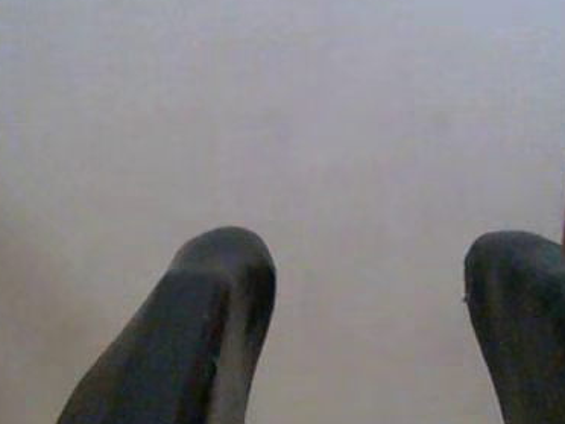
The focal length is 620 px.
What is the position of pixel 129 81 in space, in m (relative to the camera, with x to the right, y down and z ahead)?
(-0.084, -0.072, 0.347)

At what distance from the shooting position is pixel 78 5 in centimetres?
32.3

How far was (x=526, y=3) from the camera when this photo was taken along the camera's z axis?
370 mm

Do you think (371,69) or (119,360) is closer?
(119,360)

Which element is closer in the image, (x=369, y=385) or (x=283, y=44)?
(x=283, y=44)

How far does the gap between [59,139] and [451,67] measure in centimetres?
23.6

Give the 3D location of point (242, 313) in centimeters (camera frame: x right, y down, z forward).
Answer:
(-0.5, 1.3, 8.2)

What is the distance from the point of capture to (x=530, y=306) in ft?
0.253

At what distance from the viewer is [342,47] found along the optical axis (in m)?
0.361

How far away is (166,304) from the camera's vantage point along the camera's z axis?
7.4 cm

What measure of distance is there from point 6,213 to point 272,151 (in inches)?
6.19

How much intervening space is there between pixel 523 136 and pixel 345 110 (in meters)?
0.130

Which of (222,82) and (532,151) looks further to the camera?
(532,151)

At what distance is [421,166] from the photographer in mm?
407

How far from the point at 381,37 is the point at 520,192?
158mm

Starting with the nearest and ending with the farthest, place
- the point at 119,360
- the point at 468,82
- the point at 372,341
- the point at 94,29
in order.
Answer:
the point at 119,360
the point at 94,29
the point at 468,82
the point at 372,341

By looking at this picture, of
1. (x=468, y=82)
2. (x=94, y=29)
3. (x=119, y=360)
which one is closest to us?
(x=119, y=360)

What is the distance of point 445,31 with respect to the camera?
36.8 cm

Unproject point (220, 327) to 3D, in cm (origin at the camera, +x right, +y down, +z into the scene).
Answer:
(-0.7, 1.3, 7.2)

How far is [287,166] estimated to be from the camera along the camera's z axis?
1.275ft

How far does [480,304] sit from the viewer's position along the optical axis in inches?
3.85

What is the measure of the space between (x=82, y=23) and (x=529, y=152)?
0.966 feet
